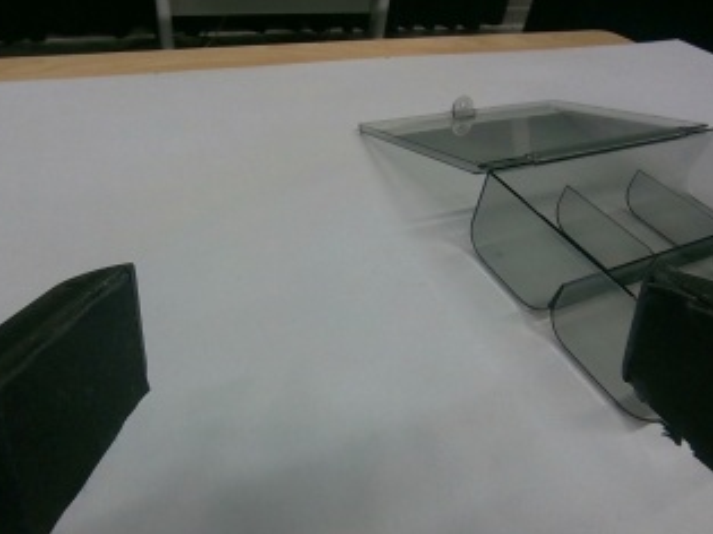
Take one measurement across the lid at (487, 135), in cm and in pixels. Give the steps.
Physical size ≈ 16.8 cm
Opposite edges: (363, 130), (648, 142)
Size in the image = sqrt((648 - 363)^2 + (142 - 130)^2) = 285 px
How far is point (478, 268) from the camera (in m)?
0.245
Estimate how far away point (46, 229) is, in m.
0.233
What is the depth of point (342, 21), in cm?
216.8
